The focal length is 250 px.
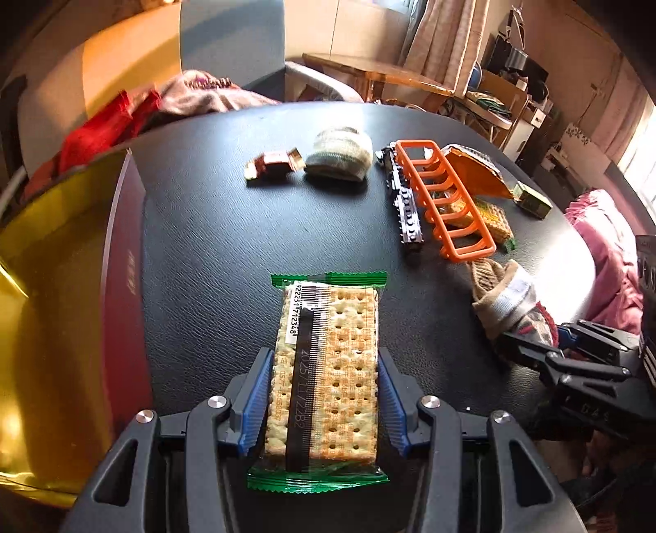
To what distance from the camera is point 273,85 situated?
2.263 feet

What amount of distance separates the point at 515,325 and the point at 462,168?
18.4 cm

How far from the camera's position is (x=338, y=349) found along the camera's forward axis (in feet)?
0.351

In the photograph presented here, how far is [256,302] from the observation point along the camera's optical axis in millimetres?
160

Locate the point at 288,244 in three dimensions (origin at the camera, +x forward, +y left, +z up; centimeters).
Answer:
(18.9, 2.6, 3.2)

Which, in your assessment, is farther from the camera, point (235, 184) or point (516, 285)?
point (235, 184)

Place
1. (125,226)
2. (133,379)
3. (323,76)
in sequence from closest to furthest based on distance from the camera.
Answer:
(133,379) < (125,226) < (323,76)

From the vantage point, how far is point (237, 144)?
0.877ft

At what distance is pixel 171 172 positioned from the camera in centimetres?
22.8

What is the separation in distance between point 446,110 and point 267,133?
1.534 meters

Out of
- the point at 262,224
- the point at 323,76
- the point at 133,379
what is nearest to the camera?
the point at 133,379

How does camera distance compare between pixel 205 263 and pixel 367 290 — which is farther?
pixel 205 263

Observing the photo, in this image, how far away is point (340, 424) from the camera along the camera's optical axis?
0.293 feet

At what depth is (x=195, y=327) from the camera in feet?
0.475

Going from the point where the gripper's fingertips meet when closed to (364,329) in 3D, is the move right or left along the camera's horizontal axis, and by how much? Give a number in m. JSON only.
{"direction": "right", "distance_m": 0.019}

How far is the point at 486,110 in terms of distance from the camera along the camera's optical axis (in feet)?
3.169

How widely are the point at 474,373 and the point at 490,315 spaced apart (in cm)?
4.4

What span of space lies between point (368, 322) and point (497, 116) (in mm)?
1670

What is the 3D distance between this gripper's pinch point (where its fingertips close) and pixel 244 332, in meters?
0.052

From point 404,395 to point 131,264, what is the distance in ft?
0.586

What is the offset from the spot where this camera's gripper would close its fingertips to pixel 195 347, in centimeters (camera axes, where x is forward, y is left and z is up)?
(0.8, 7.8, -0.3)

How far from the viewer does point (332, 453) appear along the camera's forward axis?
0.082m

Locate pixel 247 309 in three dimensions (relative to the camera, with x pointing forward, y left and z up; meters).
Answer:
(0.157, 0.048, -0.015)

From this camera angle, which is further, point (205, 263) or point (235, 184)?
point (235, 184)

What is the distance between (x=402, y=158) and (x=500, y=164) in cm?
36.6

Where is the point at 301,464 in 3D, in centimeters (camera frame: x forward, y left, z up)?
(8.0, 0.8, -6.9)

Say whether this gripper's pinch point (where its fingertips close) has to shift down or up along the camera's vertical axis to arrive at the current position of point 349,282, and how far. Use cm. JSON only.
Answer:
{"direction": "up", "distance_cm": 3.7}
